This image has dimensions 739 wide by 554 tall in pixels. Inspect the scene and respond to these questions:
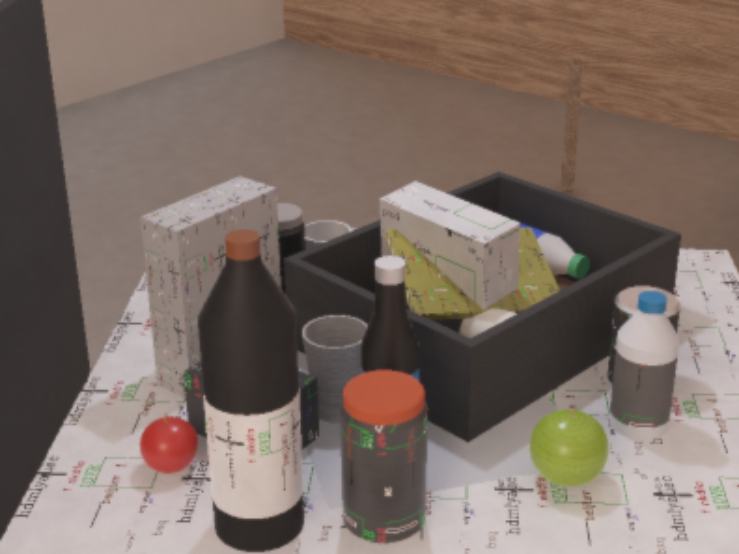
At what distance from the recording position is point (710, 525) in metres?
1.156

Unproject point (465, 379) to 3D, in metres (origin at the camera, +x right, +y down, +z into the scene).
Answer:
(0.102, 0.109, 1.254)

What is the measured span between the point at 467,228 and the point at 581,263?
0.677ft

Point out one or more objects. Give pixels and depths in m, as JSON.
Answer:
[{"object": "box", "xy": [456, 239], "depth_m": 1.386}, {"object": "cup", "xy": [333, 360], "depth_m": 1.275}, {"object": "bottle", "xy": [644, 372], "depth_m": 1.249}]

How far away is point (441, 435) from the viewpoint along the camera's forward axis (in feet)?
4.258

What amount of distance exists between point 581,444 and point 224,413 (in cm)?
36.0

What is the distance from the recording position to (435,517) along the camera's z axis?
117.1cm

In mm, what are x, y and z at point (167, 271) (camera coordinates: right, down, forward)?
(-223, -6, 1303)

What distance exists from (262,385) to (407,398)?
137 mm

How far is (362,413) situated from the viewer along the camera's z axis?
1072 millimetres

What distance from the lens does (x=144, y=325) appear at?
5.007 ft

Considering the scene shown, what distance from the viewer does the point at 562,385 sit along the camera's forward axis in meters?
1.389

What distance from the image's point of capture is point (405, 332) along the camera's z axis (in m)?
1.177

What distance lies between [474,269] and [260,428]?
0.414 meters

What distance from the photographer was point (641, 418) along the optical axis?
4.184 feet
